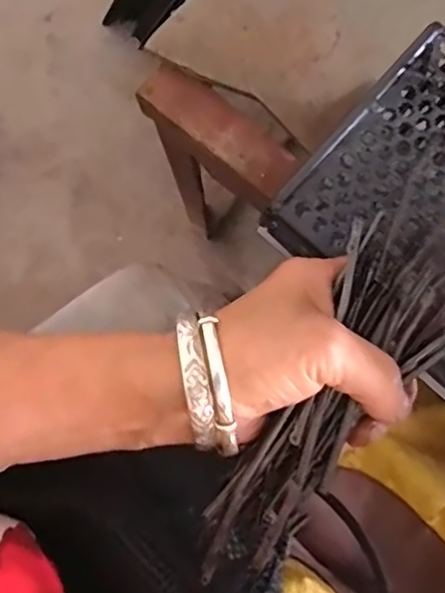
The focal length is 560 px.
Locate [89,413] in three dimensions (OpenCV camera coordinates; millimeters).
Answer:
(-55, 46, 242)

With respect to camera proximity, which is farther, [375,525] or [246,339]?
[375,525]

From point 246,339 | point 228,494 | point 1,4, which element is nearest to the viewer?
point 246,339

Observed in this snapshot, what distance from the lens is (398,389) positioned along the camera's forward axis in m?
0.232

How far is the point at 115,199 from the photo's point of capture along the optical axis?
89.4 centimetres

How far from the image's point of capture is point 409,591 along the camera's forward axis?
0.370 meters

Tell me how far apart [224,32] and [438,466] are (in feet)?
1.036

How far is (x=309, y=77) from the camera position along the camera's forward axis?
371 millimetres

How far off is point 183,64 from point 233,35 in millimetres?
40

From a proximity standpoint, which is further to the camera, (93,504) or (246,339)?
(93,504)

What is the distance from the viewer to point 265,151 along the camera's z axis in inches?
15.12

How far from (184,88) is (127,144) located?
0.550 metres

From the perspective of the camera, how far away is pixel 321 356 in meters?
0.220

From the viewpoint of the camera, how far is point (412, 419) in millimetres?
378

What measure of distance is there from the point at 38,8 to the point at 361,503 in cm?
89.4

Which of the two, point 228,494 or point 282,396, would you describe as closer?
point 282,396

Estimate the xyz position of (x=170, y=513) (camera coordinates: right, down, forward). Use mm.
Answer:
(-25, 105, 298)

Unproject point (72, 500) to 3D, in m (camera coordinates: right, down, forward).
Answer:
(-0.074, 0.098, 0.297)

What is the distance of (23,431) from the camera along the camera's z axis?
0.252 meters

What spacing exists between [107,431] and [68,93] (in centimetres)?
79.2

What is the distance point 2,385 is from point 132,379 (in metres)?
0.055

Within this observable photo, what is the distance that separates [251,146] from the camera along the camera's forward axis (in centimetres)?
38.3

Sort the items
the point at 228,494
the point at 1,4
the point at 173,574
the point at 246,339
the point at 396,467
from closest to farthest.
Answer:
the point at 246,339
the point at 228,494
the point at 173,574
the point at 396,467
the point at 1,4
